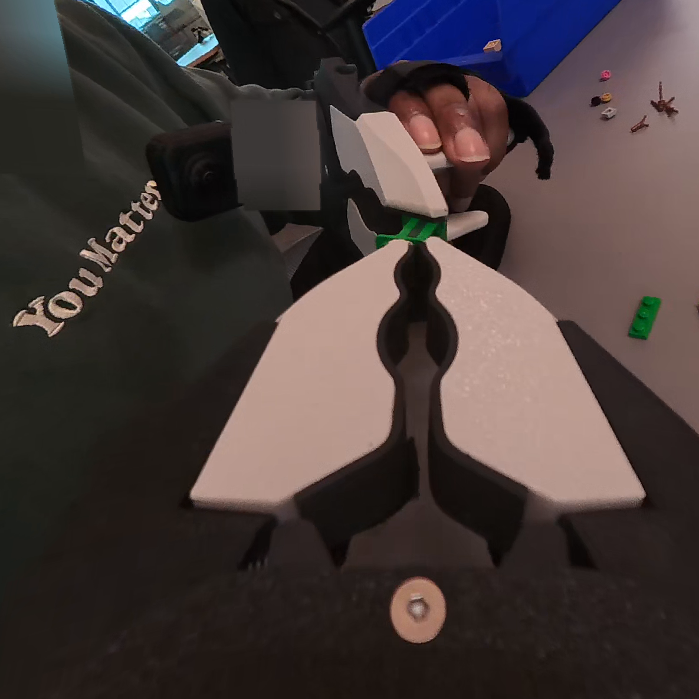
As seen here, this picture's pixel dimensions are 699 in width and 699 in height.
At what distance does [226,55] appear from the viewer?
1263mm

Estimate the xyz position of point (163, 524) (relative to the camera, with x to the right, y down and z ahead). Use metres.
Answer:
(-0.023, 0.021, 0.070)

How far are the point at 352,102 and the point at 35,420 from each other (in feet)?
0.589

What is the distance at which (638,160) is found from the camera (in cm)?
27.9

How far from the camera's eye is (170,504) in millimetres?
72

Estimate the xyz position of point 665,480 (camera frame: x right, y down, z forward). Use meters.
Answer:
(0.045, 0.018, 0.064)

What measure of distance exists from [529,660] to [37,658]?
5.0 cm

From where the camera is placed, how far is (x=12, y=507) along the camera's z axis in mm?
208

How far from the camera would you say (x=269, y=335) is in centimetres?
9.6

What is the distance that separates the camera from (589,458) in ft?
0.223

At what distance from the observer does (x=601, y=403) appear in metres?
0.075

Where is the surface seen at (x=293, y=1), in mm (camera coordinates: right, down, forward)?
(-155, -1008, 1265)

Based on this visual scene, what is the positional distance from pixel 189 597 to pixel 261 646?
10 mm

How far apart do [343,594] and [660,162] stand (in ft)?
1.072

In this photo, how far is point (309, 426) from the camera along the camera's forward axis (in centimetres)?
7.8

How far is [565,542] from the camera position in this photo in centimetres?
6.1
